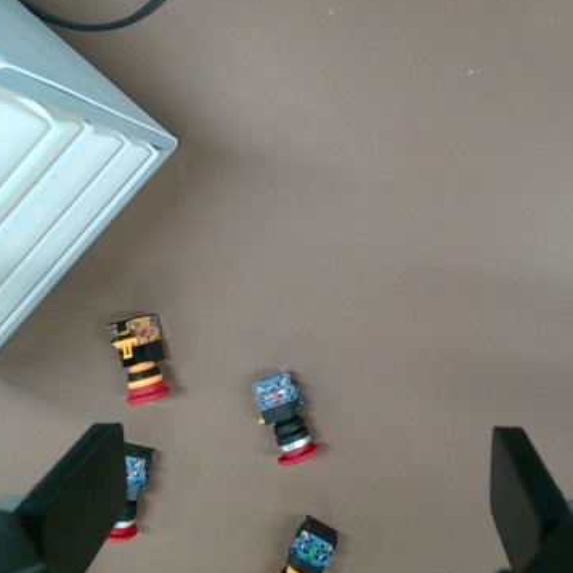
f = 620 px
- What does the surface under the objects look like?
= A plain, smooth brownish-beige surface.
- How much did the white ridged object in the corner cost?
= Can't tell from the photo.
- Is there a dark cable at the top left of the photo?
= Yes, there is.
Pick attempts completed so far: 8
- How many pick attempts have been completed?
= 8 pick attempts.
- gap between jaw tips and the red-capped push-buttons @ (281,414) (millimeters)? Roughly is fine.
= 394
